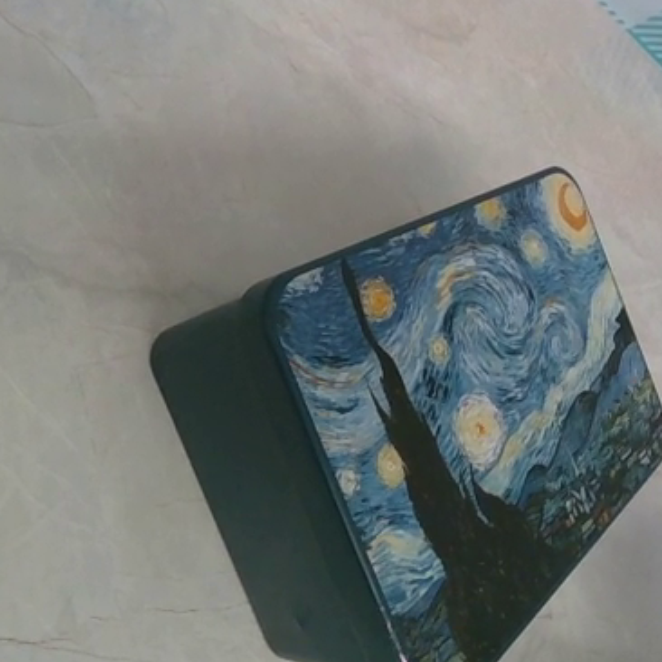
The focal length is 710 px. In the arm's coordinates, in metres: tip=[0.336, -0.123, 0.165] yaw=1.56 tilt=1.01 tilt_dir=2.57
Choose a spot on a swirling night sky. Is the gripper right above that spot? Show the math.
Swirling night sky: at (489, 301)
Spot straight below the gripper: (1, 559)
Gap right in the picture ≈ 0.120 m
Gap up in the picture ≈ 0.081 m
Picture right, in the arm's axes = (cos(yaw), sin(yaw)) = (cos(1.56), sin(1.56)) = (0.011, 1.000)
Picture up, in the arm's axes = (-sin(yaw), cos(yaw)) = (-1.000, 0.011)
Move = gap right × picture right + gap up × picture up = 0.120 × (0.011, 1.000) + 0.081 × (-1.000, 0.011) = (-0.080, 0.121) m
New position = tip + move = (0.336, -0.123) + (-0.080, 0.121) = (0.256, -0.002) m
Length of the move = √((-0.080)² + 0.121²) = 0.145 m
Lined up (within 0.02 m)? 0.145 ≥ 0.02, so no
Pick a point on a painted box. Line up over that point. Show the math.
Painted box: at (422, 418)
Spot straight below the gripper: (1, 559)
Gap right in the picture ≈ 0.089 m
Gap up in the picture ≈ 0.039 m
Picture right, in the arm's axes = (cos(yaw), sin(yaw)) = (cos(1.56), sin(1.56)) = (0.011, 1.000)
Picture up, in the arm's axes = (-sin(yaw), cos(yaw)) = (-1.000, 0.011)
Move = gap right × picture right + gap up × picture up = 0.089 × (0.011, 1.000) + 0.039 × (-1.000, 0.011) = (-0.038, 0.089) m
New position = tip + move = (0.336, -0.123) + (-0.038, 0.089) = (0.298, -0.034) m
Length of the move = √((-0.038)² + 0.089²) = 0.097 m
Lined up before moving (within 0.02 m)? 0.097 ≥ 0.02, so no
